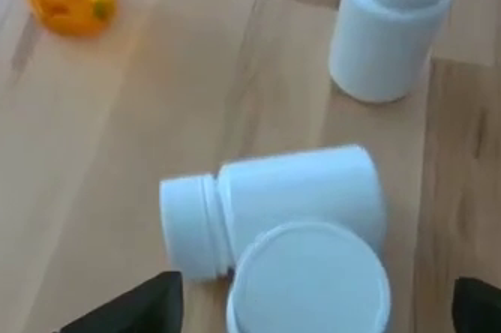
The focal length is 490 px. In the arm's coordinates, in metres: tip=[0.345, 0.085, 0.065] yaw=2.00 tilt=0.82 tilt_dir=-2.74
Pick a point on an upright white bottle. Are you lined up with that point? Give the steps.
Upright white bottle: at (309, 315)
Where the gripper would land if lowered vertically: (327, 302)
Offset right in the picture ≈ -0.004 m
Offset up in the picture ≈ -0.004 m
Picture right, in the arm's axes = (cos(yaw), sin(yaw)) = (cos(2.00), sin(2.00)) = (-0.416, 0.909)
Picture up, in the arm's axes = (-sin(yaw), cos(yaw)) = (-0.909, -0.416)
Move = offset right × picture right + offset up × picture up = -0.004 × (-0.416, 0.909) + (-0.004) × (-0.909, -0.416) = (0.005, -0.002) m
New position = tip + move = (0.345, 0.085) + (0.005, -0.002) = (0.350, 0.083) m
Length of the move = √(0.005² + (-0.002)²) = 0.005 m
Lined up (within 0.02 m)? 0.005 < 0.02, so yes
